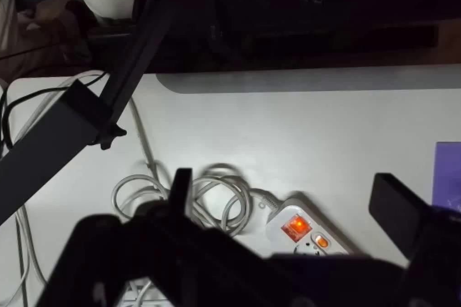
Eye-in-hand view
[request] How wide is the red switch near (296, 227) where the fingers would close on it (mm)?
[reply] 38 millimetres.
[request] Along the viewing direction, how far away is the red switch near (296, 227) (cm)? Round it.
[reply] 51 centimetres.
